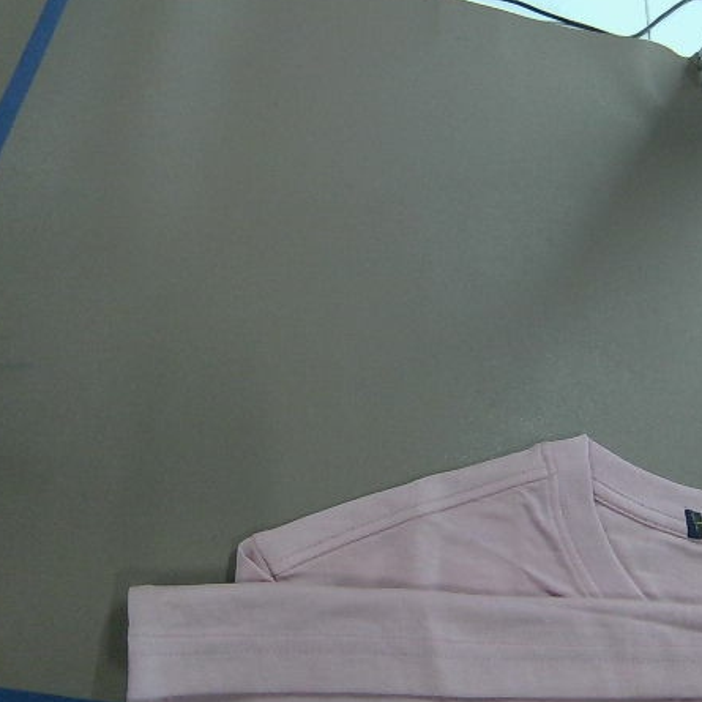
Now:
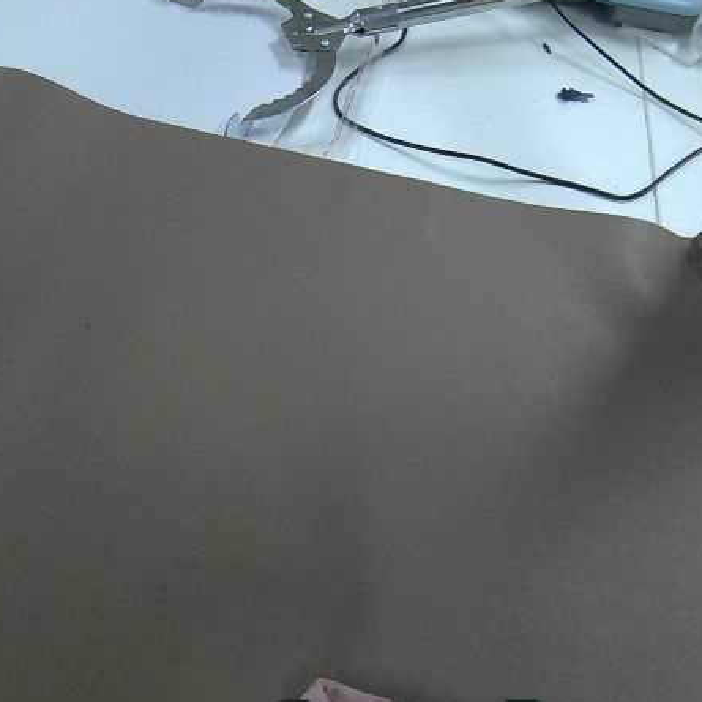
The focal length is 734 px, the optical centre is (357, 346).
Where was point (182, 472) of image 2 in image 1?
[357, 202]
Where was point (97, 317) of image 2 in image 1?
[279, 101]
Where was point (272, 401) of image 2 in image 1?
[408, 160]
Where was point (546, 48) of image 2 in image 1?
out of view
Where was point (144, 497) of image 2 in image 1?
[336, 217]
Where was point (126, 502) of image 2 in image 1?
[326, 219]
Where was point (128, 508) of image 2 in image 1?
[328, 223]
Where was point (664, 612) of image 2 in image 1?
[668, 293]
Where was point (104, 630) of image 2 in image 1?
[328, 291]
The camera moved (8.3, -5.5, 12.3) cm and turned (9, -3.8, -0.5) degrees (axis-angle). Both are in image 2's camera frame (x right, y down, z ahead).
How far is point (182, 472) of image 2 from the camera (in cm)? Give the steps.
Match in image 1: (357, 202)
Lens distortion: small
Without the rotation = (357, 202) rotated by (-9, 3.8, 0.5) degrees = (406, 319)
Shift in x = 406 - 182 = 224 px
Pixels from centre = 406 - 357 = 49 px
Depth = (focal length × move right - pixels from centre × move ahead) / shift = (734 × 8.3 - 49 × 12.3) / 224 = (6092.2 - 602.7) / 224 = 5489.5 / 224 = 24.5 cm
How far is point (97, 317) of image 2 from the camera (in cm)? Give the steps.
Match in image 1: (279, 101)
Lens distortion: small
Without the rotation = (279, 101) rotated by (-9, 3.8, 0.5) degrees = (332, 224)
Shift in x = 332 - 97 = 235 px
Pixels from centre = 332 - 357 = -25 px
Depth = (focal length × move right - pixels from centre × move ahead) / shift = (734 × 8.3 - (-25) × 12.3) / 235 = (6092.2 - (-307.5)) / 235 = 6399.7 / 235 = 27.2 cm
